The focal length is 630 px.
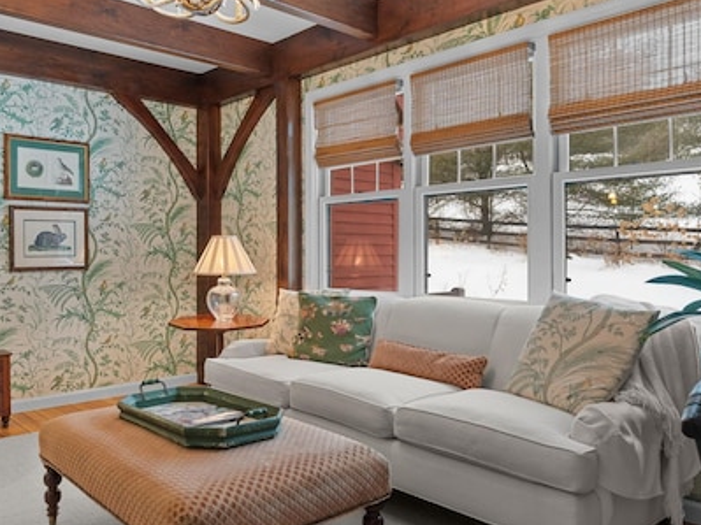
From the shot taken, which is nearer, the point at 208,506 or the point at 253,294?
the point at 208,506

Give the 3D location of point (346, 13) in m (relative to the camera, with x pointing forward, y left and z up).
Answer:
(3.69, 0.03, 1.47)

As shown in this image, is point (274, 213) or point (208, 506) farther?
point (274, 213)

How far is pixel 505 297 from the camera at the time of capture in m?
3.62

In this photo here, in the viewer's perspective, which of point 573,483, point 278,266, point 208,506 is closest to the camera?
point 208,506

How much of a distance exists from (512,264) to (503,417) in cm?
134

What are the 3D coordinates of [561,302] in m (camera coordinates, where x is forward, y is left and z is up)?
(2.81, -0.88, -0.17)

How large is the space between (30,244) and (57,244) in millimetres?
189

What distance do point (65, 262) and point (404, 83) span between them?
2.74m

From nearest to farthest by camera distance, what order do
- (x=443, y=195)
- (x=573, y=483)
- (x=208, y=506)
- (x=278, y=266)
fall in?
(x=208, y=506) → (x=573, y=483) → (x=443, y=195) → (x=278, y=266)

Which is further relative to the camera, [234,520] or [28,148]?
[28,148]

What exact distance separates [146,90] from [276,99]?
108 centimetres

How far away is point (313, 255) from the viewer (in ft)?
15.0

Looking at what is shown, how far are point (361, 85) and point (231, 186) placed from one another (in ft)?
5.01

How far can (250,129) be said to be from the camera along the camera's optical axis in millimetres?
4899

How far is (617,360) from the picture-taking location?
97.2 inches

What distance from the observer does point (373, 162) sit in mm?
4263

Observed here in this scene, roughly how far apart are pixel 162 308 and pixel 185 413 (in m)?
2.91

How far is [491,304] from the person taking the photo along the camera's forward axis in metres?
3.28

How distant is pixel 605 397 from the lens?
2.43 metres

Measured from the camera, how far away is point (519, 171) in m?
3.51

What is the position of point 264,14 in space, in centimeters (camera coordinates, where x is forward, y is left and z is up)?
(398, 56, 160)

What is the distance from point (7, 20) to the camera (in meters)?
3.74
